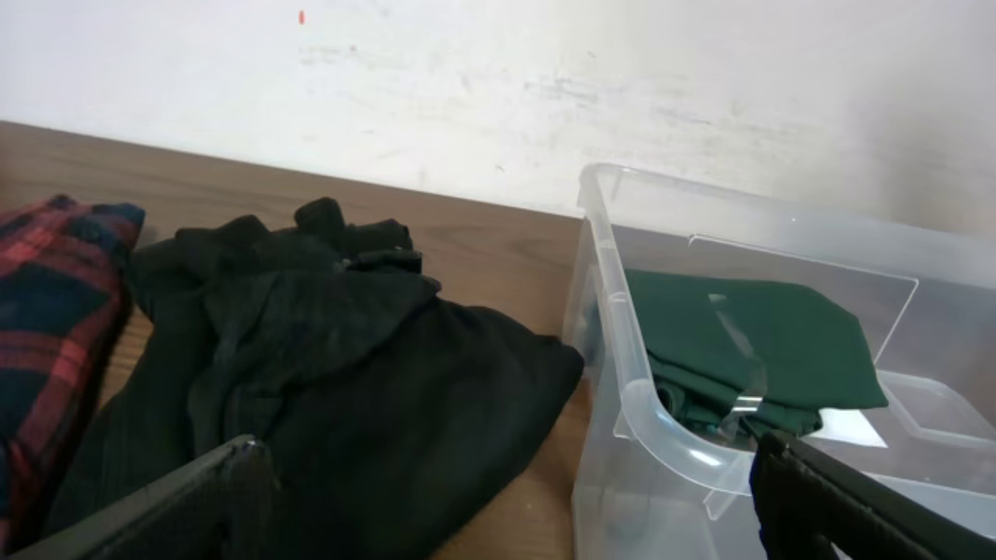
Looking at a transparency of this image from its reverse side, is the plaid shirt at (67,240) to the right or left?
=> right
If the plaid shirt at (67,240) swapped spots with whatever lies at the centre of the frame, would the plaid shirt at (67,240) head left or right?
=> right
